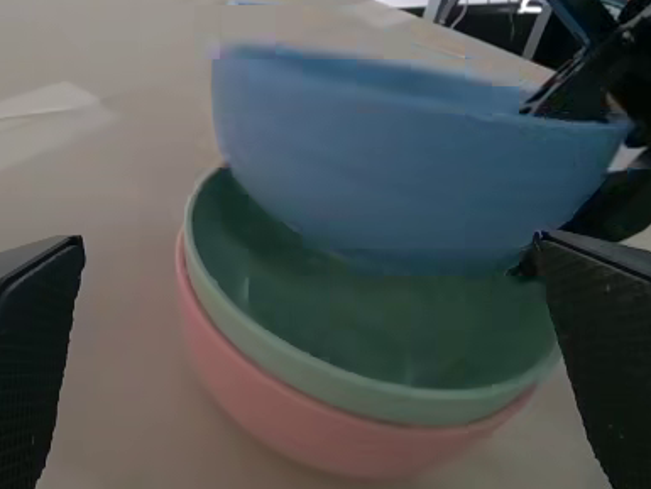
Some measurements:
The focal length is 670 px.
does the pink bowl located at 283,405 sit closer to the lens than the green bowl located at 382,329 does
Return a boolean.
true
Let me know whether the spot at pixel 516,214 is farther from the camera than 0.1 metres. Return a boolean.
true
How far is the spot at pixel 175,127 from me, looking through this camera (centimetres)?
About 40.4 centimetres from the camera.
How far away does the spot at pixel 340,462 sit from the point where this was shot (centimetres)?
19.7 centimetres from the camera.
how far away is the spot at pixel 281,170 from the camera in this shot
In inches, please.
Close to 7.7 inches.
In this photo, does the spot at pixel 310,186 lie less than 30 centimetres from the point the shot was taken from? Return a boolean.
true
